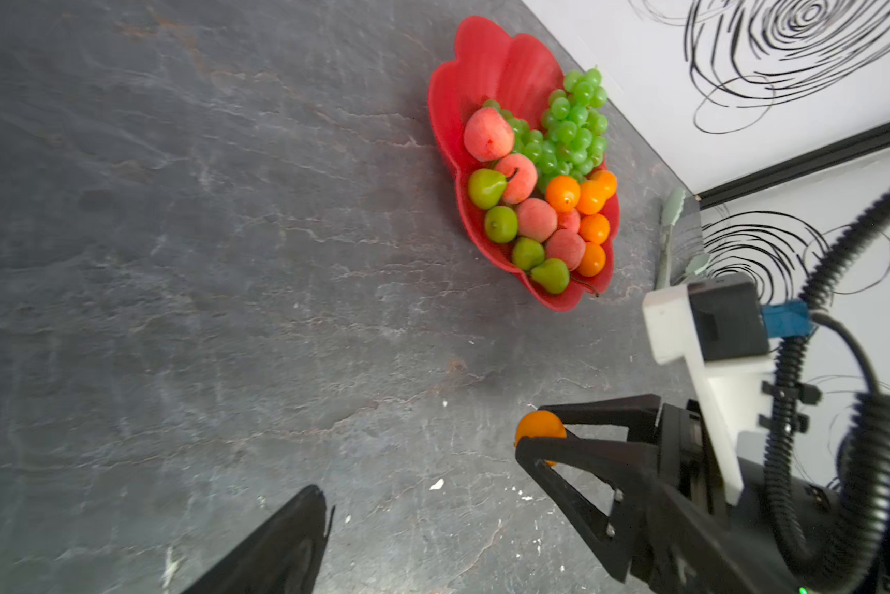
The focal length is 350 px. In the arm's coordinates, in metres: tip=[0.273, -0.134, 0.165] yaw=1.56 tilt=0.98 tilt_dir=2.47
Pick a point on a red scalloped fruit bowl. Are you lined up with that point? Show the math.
Red scalloped fruit bowl: pixel (495, 56)
Where the gripper would land if lowered vertically: (313, 441)
Offset right in the picture ≈ 0.110 m
Offset up in the picture ≈ 0.306 m
Picture right, in the arm's axes = (cos(yaw), sin(yaw)) = (cos(1.56), sin(1.56)) = (0.011, 1.000)
Picture up, in the arm's axes = (-sin(yaw), cos(yaw)) = (-1.000, 0.011)
Move = offset right * picture right + offset up * picture up = 0.110 * (0.011, 1.000) + 0.306 * (-1.000, 0.011) = (-0.305, 0.113) m
Goal = tip + move = (0.273, -0.134) + (-0.305, 0.113) = (-0.032, -0.021) m
Length of the move = sqrt((-0.305)^2 + 0.113^2) = 0.325 m
Lined up (within 0.02 m)? 0.325 >= 0.02, so no
